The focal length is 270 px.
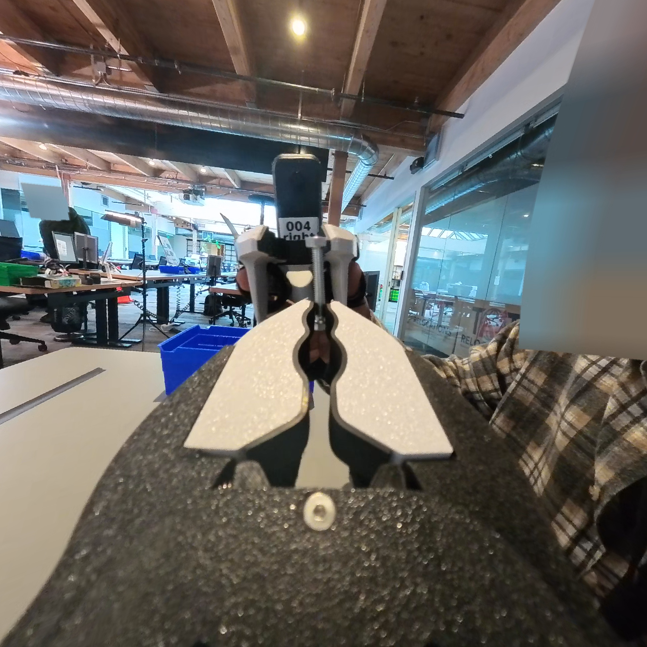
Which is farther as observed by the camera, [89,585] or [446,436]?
[446,436]

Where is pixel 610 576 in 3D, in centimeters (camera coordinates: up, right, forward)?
(-20.1, 22.7, 21.6)

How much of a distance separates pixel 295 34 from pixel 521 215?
9.297 ft

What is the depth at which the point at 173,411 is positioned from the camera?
0.234 ft

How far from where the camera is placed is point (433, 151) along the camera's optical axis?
3.60 meters

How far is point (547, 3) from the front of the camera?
2.03 m

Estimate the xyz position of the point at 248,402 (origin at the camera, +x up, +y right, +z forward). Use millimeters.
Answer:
(-22, -20, 74)

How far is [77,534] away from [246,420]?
35mm

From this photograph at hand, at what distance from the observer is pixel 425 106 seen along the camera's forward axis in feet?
11.45

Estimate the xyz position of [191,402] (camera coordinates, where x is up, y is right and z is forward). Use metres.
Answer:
(-0.022, -0.036, 0.074)

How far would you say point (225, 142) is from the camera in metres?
3.90

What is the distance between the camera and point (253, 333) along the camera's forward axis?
0.332ft

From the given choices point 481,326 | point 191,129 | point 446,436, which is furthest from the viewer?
point 191,129

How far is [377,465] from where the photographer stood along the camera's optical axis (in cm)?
6.7

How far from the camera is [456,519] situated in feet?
0.16

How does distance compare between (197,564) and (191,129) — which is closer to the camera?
(197,564)

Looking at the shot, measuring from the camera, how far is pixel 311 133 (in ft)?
11.30

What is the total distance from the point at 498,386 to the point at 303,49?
3913 mm

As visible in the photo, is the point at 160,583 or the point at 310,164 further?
the point at 310,164

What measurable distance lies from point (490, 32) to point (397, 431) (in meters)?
3.91

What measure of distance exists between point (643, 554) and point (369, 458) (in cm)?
30.3

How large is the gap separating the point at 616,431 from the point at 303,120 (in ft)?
13.54

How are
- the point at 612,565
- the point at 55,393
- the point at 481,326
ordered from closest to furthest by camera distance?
the point at 612,565 → the point at 55,393 → the point at 481,326
